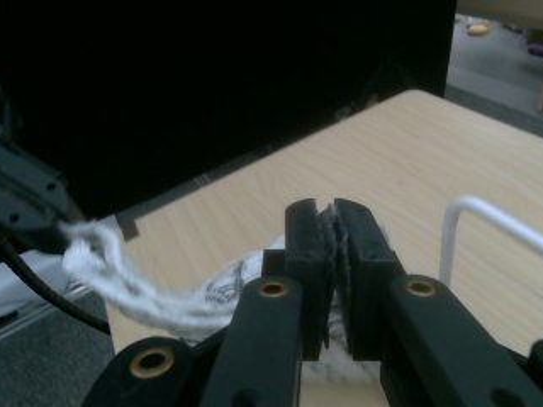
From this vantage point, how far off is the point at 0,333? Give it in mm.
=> 1266 mm
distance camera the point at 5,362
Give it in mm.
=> 1181 mm
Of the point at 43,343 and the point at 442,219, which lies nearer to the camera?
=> The point at 442,219
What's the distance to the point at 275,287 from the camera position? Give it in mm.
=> 62 mm
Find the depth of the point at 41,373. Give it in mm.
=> 1126 mm
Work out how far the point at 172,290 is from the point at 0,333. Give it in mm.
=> 1198 mm
